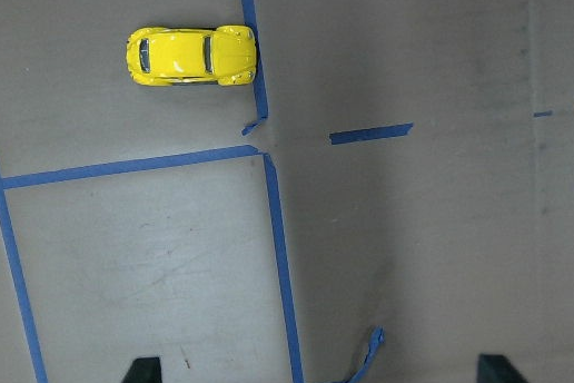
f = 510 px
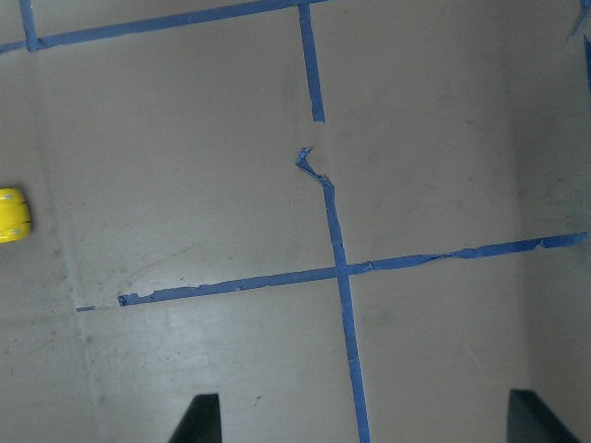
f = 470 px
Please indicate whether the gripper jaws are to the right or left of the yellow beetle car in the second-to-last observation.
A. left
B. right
B
